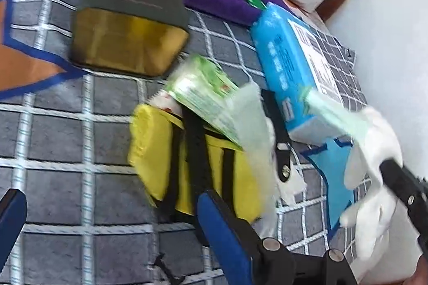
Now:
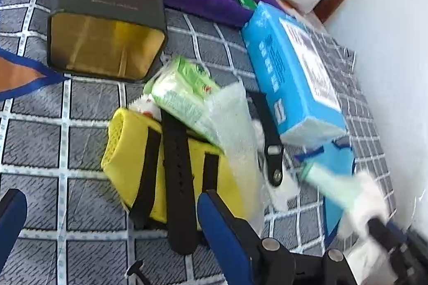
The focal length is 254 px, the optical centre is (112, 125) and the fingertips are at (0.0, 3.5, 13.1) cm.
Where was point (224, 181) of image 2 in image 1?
[241, 176]
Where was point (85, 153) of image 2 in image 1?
[110, 148]
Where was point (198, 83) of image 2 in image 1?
[217, 81]
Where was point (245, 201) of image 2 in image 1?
[260, 194]
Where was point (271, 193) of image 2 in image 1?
[280, 188]
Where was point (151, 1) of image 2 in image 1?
[173, 0]
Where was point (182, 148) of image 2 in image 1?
[201, 144]
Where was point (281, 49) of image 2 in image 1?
[289, 49]
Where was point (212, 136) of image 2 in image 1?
[229, 133]
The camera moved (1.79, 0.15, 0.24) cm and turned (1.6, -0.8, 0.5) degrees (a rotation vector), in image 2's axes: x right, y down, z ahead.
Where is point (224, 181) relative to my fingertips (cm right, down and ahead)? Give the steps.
Same point in image 1: (241, 176)
Lens distortion: too large to triangulate
Depth ≈ 15.6 cm
Right of the camera ≈ 7.6 cm
Down from the camera ≈ 3.7 cm
From the fingertips = (right, down, depth) − fingertips = (7.6, 3.7, 15.6) − (0.0, 3.5, 13.1) = (7.6, 0.2, 2.5) cm
Would closing now pinch that exact spot? no
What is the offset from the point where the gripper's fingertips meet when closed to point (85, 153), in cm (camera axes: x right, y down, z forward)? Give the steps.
Same point in image 1: (110, 148)
Lens distortion: small
With the camera's turn undone = (110, 148) rotated by (-1.6, 0.8, -0.5) degrees = (114, 155)
Shift in x = 114 − 85 = 29 px
Pixels from centre = 114 − 112 = 2 px
Depth = (focal length × move right − pixels from centre × move ahead) ÷ shift = (254 × 1.79 − 2 × 0.24) ÷ 29 = (454.66 − 0.48) ÷ 29 = 454.18 ÷ 29 = 15.7 cm
Right of the camera = (x − centre x) × depth ÷ focal length = (85 − 112) × 15.7 ÷ 254 = -1.7 cm
Down from the camera = (y − centre y) × depth ÷ focal length = (153 − 125) × 15.7 ÷ 254 = 1.7 cm
From the fingertips = (right, down, depth) − fingertips = (-1.7, 1.7, 15.7) − (0.0, 3.5, 13.1) = (-1.7, -1.8, 2.6) cm
Would closing now pinch that exact spot? no
